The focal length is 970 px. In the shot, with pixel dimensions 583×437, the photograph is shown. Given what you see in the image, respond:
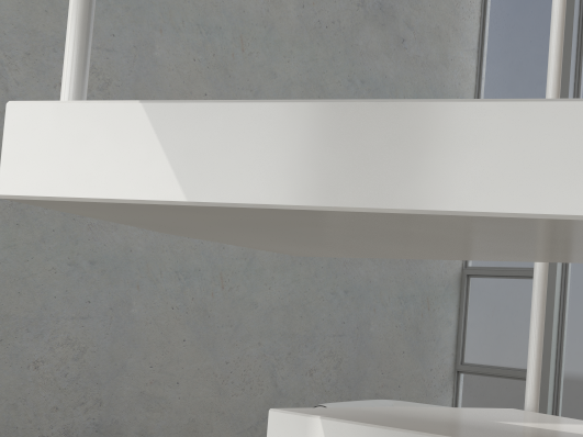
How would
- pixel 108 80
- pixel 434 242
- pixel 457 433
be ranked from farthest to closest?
pixel 108 80, pixel 457 433, pixel 434 242

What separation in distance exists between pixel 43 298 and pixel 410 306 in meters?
3.03

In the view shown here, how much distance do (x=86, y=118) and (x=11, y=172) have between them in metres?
0.06

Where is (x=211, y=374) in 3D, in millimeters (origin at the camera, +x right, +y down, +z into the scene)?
(-494, 966, 5989)

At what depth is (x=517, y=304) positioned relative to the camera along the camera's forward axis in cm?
736

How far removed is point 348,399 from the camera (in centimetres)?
682

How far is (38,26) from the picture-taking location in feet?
17.3

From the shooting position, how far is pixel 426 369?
292 inches

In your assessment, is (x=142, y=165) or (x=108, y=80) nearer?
(x=142, y=165)

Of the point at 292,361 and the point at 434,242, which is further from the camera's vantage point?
the point at 292,361

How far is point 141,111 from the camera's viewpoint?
1.86ft

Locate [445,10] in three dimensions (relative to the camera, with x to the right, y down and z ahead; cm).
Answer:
(120, -162, 764)

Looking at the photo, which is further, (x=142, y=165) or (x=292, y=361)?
(x=292, y=361)

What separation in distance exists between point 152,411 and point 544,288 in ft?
15.8

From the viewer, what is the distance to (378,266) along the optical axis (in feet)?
23.2

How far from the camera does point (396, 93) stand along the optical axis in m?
7.23

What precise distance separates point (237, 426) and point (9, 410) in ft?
5.13

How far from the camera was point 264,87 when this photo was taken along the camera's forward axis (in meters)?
6.34

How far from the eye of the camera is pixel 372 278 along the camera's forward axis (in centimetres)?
701

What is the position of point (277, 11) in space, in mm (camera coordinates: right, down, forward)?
(-89, -1342, 6431)

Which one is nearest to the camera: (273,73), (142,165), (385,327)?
(142,165)

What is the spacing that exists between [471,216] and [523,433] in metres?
0.39

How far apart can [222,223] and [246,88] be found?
18.6 ft
